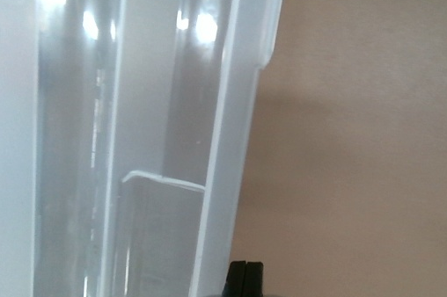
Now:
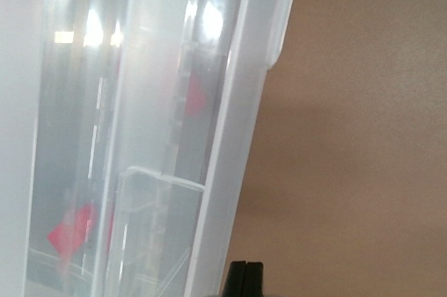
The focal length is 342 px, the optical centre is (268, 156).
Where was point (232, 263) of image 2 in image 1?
on the gripper
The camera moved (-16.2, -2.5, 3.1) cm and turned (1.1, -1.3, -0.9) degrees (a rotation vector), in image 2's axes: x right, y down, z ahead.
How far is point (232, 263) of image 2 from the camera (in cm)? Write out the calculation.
In image 1: it moves with the camera, so can't triangulate
Depth by eye ≈ 15.8 cm
